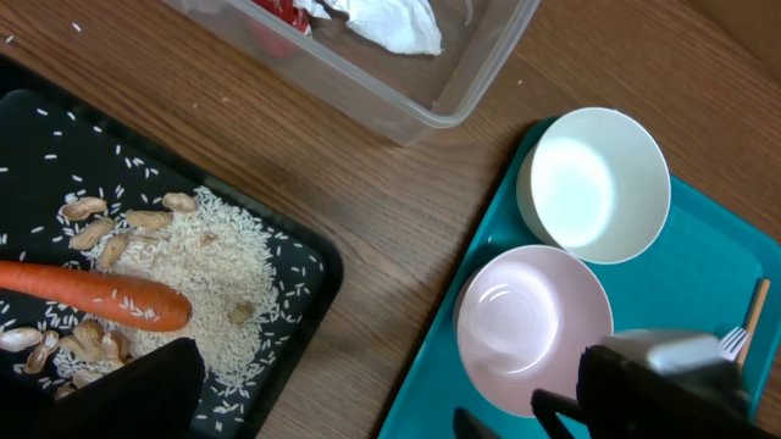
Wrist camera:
(1) What's the distance between the gripper's fingertips and the black tray at column 37, row 177?
Solution: Distance from the fingertips to the black tray at column 37, row 177: 302 millimetres.
(2) tool tip to the carrot, distance please
Solution: Straight-line range from the fingertips to the carrot: 251 millimetres.
(3) How far to the left or right of where the gripper is pointing is the teal tray at column 681, row 288?
Solution: Centering the tool tip on the teal tray at column 681, row 288 calls for a sideways translation of 268 millimetres to the right.
(4) What's the left-right separation from the fingertips to the pale pink-tinted bowl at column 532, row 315?
Solution: For the fingers to line up with the pale pink-tinted bowl, the hand should shift 115 millimetres to the right.
(5) What is the remaining forward travel for the fingers to reach the teal tray at column 681, row 288?
Solution: The approach-axis offset between the TCP and the teal tray at column 681, row 288 is 228 millimetres.
